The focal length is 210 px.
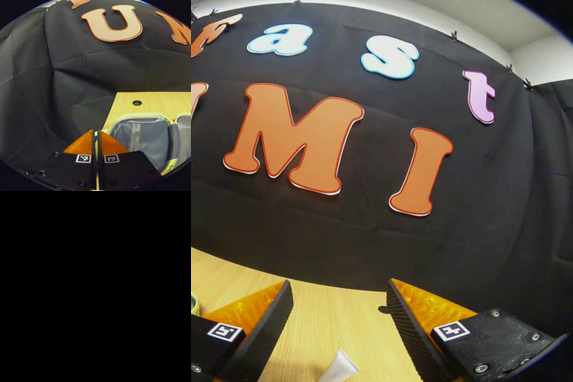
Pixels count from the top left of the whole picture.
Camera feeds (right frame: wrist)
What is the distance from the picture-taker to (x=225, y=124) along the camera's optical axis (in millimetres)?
433

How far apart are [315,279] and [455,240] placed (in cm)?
53.4

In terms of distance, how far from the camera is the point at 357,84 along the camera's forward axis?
1.782ft

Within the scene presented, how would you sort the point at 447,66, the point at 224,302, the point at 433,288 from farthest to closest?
the point at 433,288
the point at 447,66
the point at 224,302

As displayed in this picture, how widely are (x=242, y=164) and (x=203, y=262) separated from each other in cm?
42.0

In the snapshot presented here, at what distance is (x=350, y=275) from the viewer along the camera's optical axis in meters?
0.641

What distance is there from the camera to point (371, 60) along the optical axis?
551 millimetres

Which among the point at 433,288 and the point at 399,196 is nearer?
the point at 399,196

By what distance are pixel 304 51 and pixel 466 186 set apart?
780mm

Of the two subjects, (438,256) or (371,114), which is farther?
(438,256)

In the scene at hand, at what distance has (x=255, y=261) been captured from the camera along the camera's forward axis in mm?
547

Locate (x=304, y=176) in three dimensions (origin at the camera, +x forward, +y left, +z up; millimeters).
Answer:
(522, 212, 45)

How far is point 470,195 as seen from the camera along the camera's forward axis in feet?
2.327

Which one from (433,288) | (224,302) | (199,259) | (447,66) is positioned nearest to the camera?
(224,302)

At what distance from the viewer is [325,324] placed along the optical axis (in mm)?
425

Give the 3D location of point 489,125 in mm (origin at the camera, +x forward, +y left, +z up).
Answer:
(720, -467, 305)

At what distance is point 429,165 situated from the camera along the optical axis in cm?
63.7

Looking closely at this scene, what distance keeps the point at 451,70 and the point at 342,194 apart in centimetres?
69.6

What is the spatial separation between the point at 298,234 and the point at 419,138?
507 millimetres

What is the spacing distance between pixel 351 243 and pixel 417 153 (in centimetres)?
37.6

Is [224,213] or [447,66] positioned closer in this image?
[224,213]

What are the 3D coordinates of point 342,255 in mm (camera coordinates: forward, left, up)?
(612, 119, -238)

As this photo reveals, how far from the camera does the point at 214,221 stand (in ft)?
1.551
